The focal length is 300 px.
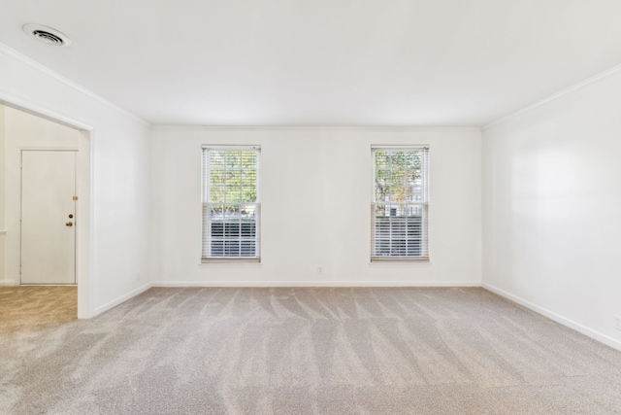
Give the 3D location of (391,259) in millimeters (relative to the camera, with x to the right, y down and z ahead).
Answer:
(1345, 870, 5008)

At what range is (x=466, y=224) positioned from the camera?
5012 millimetres

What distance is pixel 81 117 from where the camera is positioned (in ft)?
11.2

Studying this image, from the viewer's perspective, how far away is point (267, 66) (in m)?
2.78

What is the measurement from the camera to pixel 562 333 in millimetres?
3135

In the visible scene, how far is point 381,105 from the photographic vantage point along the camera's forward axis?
3875 mm

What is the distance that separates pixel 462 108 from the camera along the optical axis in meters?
4.00

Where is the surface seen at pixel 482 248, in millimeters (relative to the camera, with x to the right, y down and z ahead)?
(2850, 674, 4992)

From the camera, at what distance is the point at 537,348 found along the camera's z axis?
9.18 ft

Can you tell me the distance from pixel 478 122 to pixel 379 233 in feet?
7.57

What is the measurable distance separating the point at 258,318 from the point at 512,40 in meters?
3.60

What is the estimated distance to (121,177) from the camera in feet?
13.8

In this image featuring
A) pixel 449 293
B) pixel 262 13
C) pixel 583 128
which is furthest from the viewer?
pixel 449 293

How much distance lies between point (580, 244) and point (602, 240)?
0.76ft

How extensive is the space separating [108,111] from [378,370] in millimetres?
4324

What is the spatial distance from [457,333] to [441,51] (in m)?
2.70

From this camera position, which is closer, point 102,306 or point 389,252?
point 102,306

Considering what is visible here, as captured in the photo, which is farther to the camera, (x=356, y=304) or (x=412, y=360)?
(x=356, y=304)

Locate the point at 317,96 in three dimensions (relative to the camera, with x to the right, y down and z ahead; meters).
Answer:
(0.09, -1.31, 3.56)

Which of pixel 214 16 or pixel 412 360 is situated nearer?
pixel 214 16

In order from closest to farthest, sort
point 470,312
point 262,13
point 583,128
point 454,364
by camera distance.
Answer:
1. point 262,13
2. point 454,364
3. point 583,128
4. point 470,312

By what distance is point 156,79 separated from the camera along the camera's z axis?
308 cm

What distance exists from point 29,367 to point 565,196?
5426 mm
